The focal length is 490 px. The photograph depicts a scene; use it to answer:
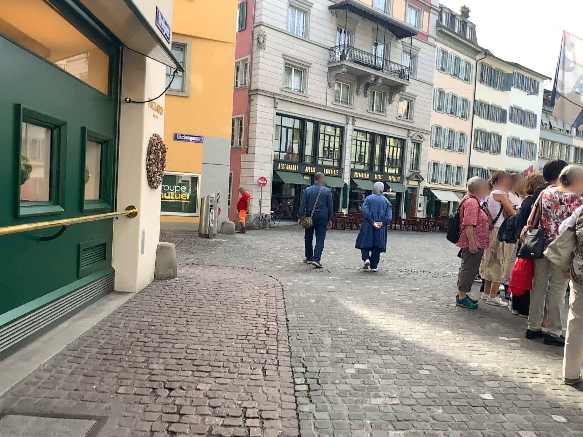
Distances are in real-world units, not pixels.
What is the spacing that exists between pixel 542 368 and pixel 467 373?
645mm

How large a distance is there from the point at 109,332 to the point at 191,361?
96cm

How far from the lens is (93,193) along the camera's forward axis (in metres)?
4.89

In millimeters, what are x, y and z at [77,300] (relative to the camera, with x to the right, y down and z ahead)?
(-1954, 763, 4531)

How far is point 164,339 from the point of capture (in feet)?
13.7

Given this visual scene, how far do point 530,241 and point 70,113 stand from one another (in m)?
4.31

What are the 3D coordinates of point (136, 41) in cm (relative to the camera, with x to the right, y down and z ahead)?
(-137, -162, 442)

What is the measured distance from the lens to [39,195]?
4.14m

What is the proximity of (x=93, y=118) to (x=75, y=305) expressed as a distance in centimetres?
183

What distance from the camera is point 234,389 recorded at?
3260mm

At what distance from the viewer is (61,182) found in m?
4.20

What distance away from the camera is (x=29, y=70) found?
358cm

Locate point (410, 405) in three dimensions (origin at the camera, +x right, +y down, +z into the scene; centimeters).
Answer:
(78, 118, 307)

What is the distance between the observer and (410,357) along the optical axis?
13.0ft

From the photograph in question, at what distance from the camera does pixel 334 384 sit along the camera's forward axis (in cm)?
340

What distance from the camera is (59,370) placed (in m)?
3.32

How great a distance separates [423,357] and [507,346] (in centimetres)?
89

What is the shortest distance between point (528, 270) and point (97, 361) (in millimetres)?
3813
